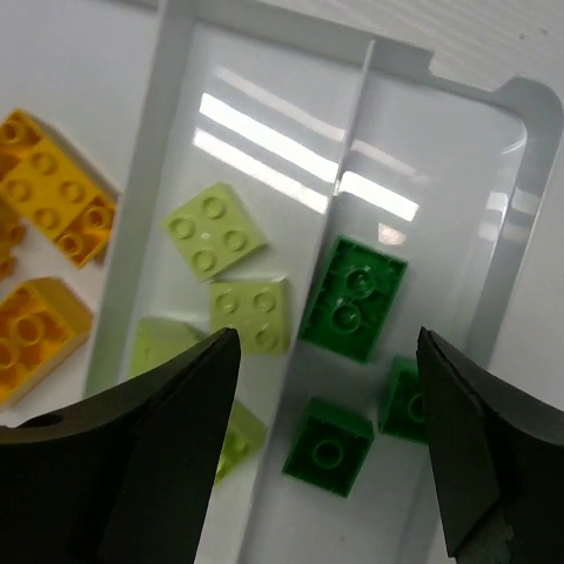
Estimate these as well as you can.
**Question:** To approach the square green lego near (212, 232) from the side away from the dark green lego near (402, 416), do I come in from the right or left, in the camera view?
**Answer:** left

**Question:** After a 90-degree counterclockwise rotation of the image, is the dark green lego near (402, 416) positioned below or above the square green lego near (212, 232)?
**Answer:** above

